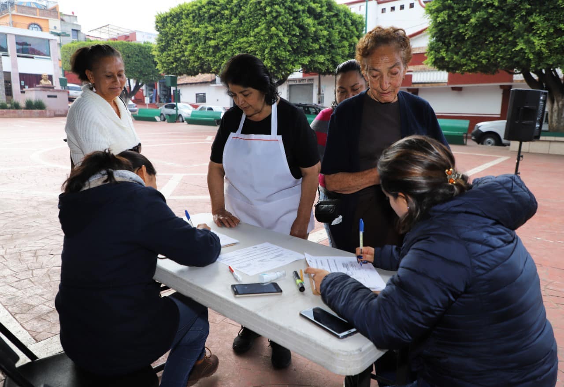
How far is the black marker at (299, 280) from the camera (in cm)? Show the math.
Edge pixels: (296, 270), (300, 292)
True size parallel to the image plane ≈ 8.3 cm
Size in the image = √((300 − 296)² + (292 − 270)²) = 22 px
Focal length ≈ 420 px
Depth = focal length × true size / size in the image = 420 × 8.3 / 22 = 158.5 cm
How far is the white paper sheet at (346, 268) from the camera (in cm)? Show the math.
Edge pixels: (304, 253), (385, 284)
True size parallel to the image plane ≈ 37.2 cm
Size in the image = √((385 − 304)² + (284 − 253)²) = 87 px
Depth = focal length × true size / size in the image = 420 × 37.2 / 87 = 179.6 cm
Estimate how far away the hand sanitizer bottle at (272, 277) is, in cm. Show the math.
Edge pixels: (258, 279), (285, 275)
True size parallel to the image plane ≈ 11.1 cm
Size in the image = √((285 − 258)² + (279 − 275)²) = 27 px
Depth = focal length × true size / size in the image = 420 × 11.1 / 27 = 172.7 cm
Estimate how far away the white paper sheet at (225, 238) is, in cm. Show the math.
Edge pixels: (212, 231), (238, 242)
True size parallel to the image plane ≈ 14.5 cm
Size in the image = √((238 − 212)² + (242 − 231)²) = 28 px
Depth = focal length × true size / size in the image = 420 × 14.5 / 28 = 217.5 cm
